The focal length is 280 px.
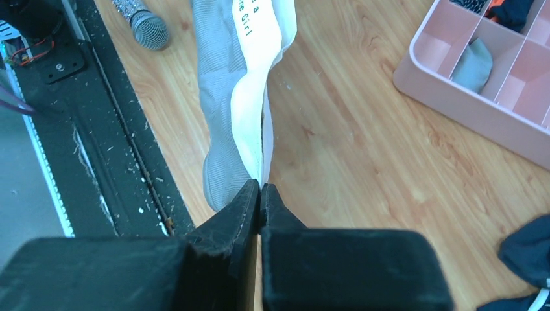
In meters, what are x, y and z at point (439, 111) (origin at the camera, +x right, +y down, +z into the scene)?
(0.241, -0.061, 0.398)

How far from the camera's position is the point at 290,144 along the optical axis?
1.325 ft

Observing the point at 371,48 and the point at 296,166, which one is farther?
the point at 371,48

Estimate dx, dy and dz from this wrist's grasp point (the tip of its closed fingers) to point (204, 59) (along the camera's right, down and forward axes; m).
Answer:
(-0.047, -0.092, 0.068)

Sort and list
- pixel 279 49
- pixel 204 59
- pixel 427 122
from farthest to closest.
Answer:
1. pixel 427 122
2. pixel 204 59
3. pixel 279 49

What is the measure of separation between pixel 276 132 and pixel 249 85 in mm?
237

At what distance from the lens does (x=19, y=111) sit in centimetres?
41.1

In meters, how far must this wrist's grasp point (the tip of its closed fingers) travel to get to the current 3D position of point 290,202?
0.246

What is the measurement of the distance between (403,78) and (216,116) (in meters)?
0.297

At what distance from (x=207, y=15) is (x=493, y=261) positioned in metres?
0.451

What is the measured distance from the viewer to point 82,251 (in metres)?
0.033

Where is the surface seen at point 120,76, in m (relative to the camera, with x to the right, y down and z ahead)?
(-0.241, -0.123, 0.438)

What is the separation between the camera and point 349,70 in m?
0.423

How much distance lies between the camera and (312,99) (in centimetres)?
41.6

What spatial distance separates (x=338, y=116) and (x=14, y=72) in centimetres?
50.9

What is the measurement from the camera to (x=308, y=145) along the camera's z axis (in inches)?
15.86

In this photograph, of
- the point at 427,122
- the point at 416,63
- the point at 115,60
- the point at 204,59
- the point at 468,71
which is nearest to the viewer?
the point at 204,59

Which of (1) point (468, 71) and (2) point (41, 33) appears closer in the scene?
(1) point (468, 71)

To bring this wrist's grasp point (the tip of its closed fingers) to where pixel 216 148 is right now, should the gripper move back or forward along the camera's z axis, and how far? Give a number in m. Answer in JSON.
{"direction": "forward", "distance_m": 0.044}

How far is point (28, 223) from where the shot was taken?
389 millimetres

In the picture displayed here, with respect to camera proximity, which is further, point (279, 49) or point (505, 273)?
point (505, 273)

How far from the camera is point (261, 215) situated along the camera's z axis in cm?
9.9

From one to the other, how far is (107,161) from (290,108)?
281 mm

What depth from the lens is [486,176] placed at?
38.6 centimetres

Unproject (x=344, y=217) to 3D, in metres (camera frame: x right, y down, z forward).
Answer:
(0.099, 0.087, 0.382)

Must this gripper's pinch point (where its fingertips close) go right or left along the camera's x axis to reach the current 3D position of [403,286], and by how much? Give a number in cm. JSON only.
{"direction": "right", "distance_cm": 2.0}

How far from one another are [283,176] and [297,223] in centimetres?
30.7
